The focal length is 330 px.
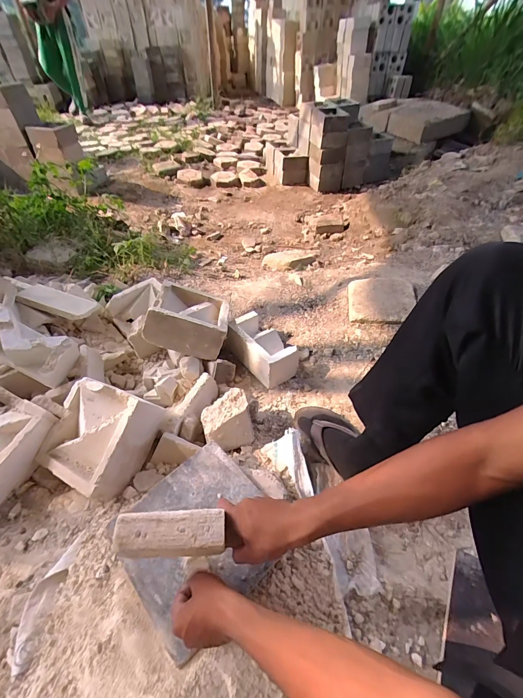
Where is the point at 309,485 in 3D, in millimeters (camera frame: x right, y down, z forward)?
(95, 272, 659)

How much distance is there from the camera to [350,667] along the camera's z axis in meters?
0.271

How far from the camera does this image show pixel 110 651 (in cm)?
46.8

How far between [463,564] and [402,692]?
12.11 inches

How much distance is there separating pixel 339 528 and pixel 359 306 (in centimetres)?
73.8

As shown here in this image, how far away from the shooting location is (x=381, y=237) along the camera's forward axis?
1.786m

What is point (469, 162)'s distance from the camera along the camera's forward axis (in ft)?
6.736

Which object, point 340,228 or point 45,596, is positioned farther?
point 340,228

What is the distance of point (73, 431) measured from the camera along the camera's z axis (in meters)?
0.743

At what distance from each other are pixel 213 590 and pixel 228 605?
42 millimetres

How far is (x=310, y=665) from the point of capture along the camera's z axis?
285 mm

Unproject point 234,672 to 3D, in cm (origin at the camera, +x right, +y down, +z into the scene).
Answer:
(-3.7, 44.3, 45.3)

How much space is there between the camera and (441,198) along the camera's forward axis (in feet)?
5.538

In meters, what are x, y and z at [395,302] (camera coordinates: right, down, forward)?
(0.415, -0.145, 1.026)

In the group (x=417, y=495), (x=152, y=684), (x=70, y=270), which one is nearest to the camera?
(x=417, y=495)

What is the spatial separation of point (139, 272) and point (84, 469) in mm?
791

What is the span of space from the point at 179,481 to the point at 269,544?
0.864ft

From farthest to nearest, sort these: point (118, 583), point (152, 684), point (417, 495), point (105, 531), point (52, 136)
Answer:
point (52, 136), point (105, 531), point (118, 583), point (152, 684), point (417, 495)

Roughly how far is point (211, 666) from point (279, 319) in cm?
81.5

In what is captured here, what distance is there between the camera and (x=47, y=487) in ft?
2.288

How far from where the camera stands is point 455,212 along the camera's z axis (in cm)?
160.2

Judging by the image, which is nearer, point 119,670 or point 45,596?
point 119,670

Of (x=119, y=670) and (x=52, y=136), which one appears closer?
(x=119, y=670)
